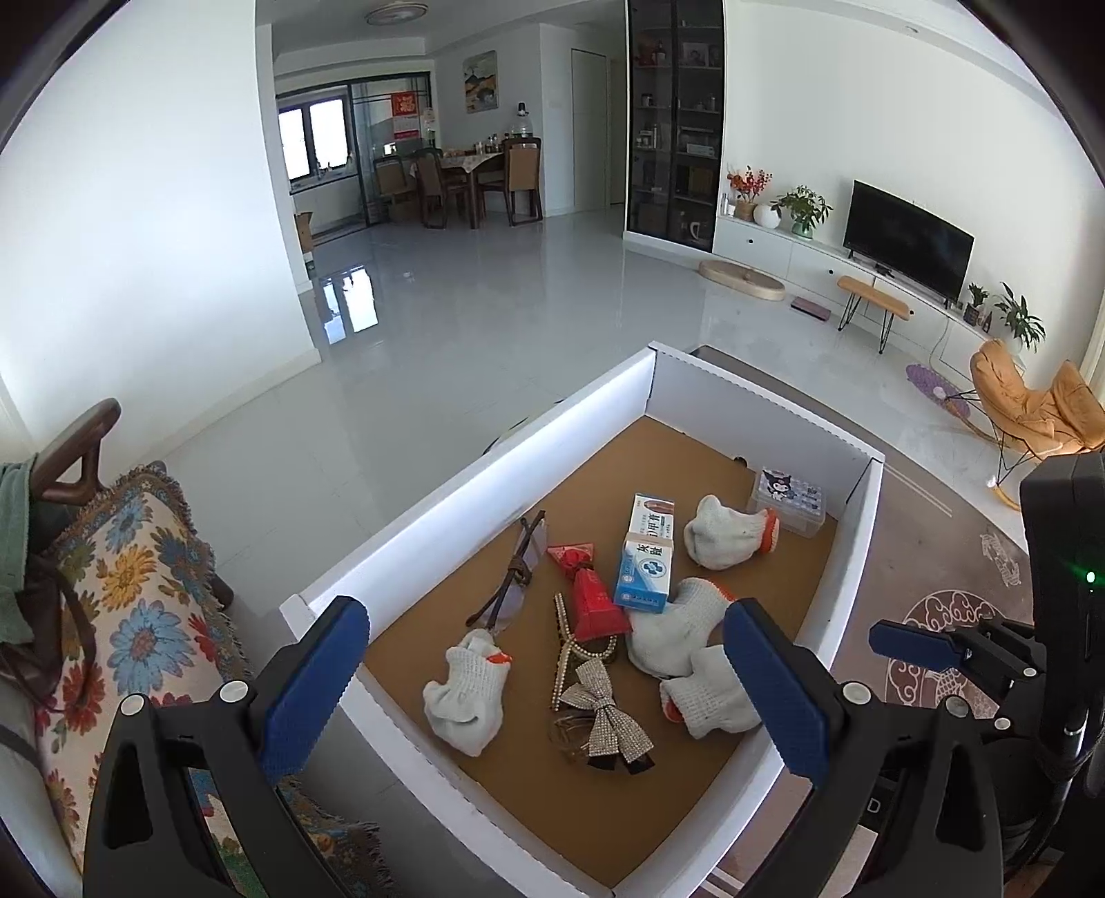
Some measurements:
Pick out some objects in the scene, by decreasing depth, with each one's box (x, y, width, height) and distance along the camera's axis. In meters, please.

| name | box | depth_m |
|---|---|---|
| tan leather chair | [414, 147, 54, 82] | 3.490 |
| tan leather chair | [479, 137, 65, 90] | 3.233 |
| white cardboard box | [281, 344, 602, 554] | 0.444 |
| clear plastic case | [749, 469, 76, 68] | 0.382 |
| black eyeglasses | [465, 510, 81, 121] | 0.376 |
| white knitted glove | [684, 495, 96, 75] | 0.346 |
| red tube | [547, 544, 84, 98] | 0.305 |
| blue white medicine box | [613, 494, 62, 119] | 0.304 |
| white knitted glove | [627, 577, 104, 101] | 0.295 |
| white knitted glove | [423, 629, 88, 128] | 0.250 |
| white knitted glove | [660, 645, 100, 94] | 0.249 |
| silver bow hair clip | [561, 658, 93, 116] | 0.231 |

